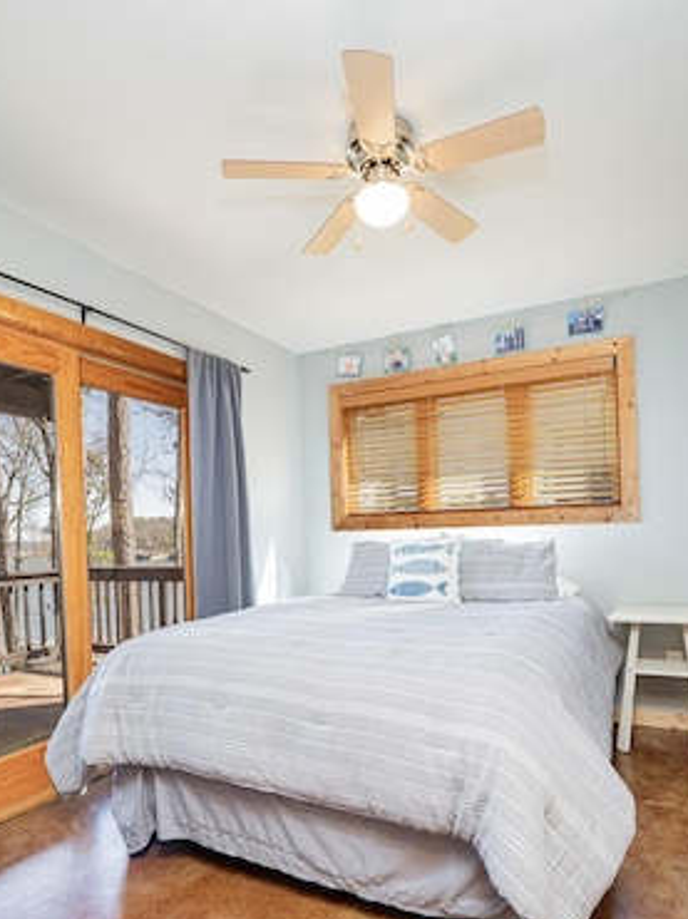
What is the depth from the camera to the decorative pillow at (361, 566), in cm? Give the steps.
Opposite edges: (365, 540), (365, 598)
Real span parallel to the image plane: about 34.1 cm
Apparent span = 598 - 540 = 58 px
Focal length: about 550 px
Distance from the camera = focal length * real span / apparent span = 550 * 34.1 / 58 = 323.4 cm
